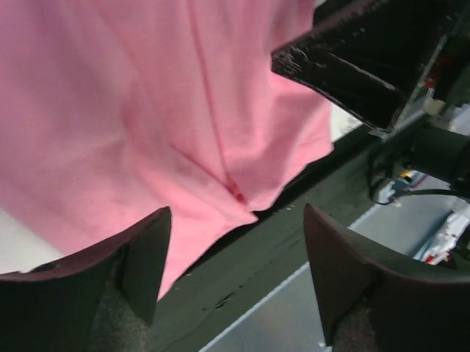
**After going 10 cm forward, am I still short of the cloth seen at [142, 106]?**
no

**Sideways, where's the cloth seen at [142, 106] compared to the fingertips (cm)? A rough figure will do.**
left: 5 cm

